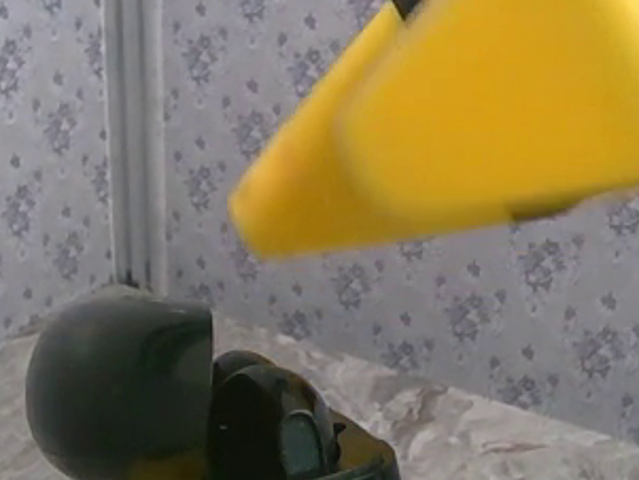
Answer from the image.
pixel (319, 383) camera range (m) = 0.690
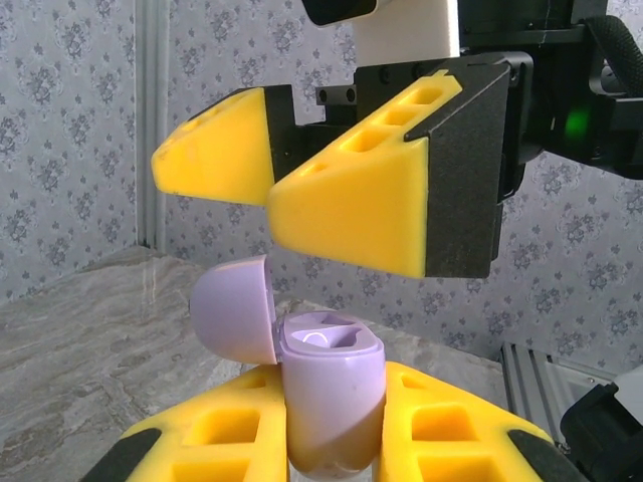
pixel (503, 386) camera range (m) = 0.581
